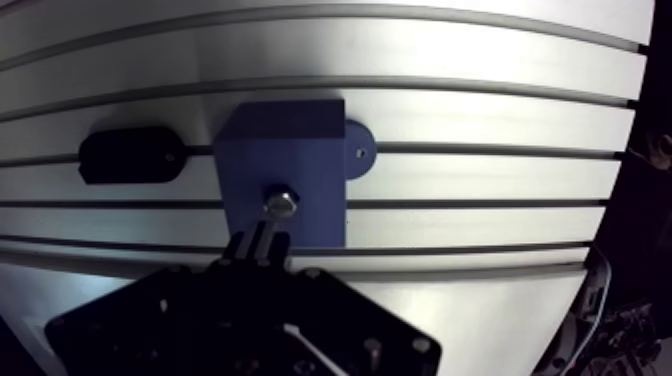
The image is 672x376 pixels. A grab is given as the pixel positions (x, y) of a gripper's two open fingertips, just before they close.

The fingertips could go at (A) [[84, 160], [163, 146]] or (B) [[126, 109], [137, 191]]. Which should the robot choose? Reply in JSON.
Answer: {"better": "B", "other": "finger_hits_object"}

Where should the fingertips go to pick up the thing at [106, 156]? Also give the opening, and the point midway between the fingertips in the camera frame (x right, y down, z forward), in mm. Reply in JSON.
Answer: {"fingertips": [[123, 119], [137, 185]], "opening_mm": 60, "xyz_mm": [-165, -37, 281]}

